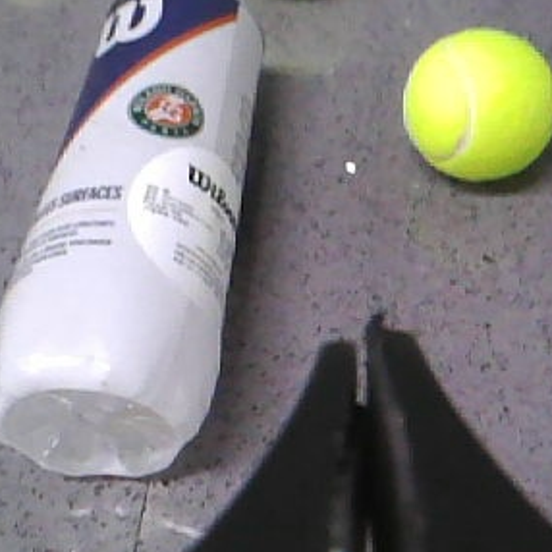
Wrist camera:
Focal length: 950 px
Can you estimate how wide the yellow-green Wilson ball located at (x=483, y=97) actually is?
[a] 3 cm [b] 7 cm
[b]
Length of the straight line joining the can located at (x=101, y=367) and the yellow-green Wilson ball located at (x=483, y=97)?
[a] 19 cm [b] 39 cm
[a]
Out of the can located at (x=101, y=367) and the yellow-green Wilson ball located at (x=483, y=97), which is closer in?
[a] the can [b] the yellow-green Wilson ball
[a]
